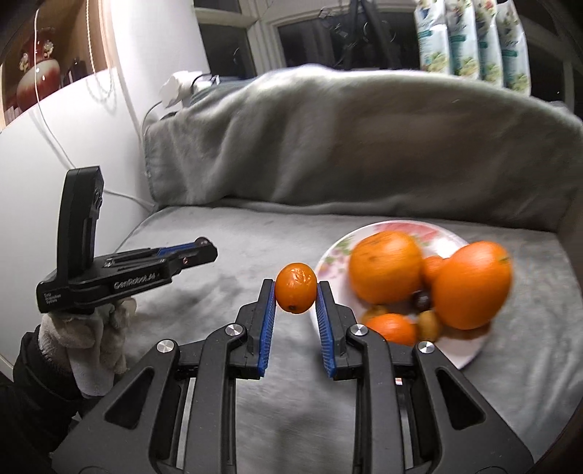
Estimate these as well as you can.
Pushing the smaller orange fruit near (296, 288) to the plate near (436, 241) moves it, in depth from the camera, farther
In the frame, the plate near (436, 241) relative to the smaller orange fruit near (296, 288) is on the right.
